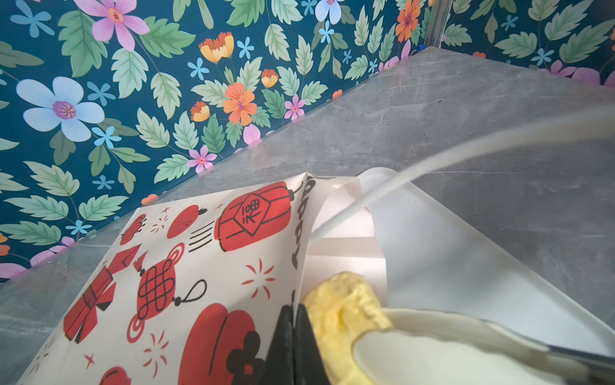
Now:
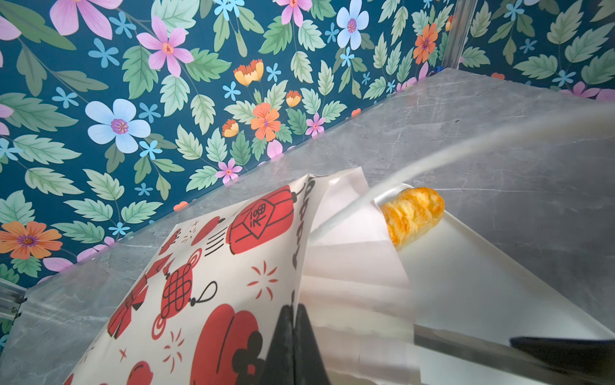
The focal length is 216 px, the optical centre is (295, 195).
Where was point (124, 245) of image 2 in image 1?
[85, 245]
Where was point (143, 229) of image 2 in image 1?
[107, 227]
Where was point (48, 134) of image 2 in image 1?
out of view
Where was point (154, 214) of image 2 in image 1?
[119, 209]
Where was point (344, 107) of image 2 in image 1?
[325, 88]
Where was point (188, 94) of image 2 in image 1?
[146, 72]
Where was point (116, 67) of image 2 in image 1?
[51, 38]
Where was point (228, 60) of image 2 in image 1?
[191, 32]
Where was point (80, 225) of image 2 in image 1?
[30, 225]
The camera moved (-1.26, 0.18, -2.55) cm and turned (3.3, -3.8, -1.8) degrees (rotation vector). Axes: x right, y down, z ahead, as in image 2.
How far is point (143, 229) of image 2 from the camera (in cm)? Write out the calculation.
Same point in image 1: (107, 227)
Lens distortion: small
Without the rotation = (107, 227) rotated by (-3.3, 3.8, 1.8) degrees = (128, 232)
Parallax in x = 128 - 143 = -15 px
Pixels from centre = 128 - 295 = -167 px
Depth = (focal length * move right - pixels from centre * move ahead) / parallax = (216 * (-1.26) - (-167) * (-2.55)) / (-15) = (-272.16 - 425.85) / (-15) = -698.01 / (-15) = 46.5 cm
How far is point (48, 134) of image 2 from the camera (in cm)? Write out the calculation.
Same point in image 1: out of view, so can't triangulate
Depth by eye ~ 33.4 cm
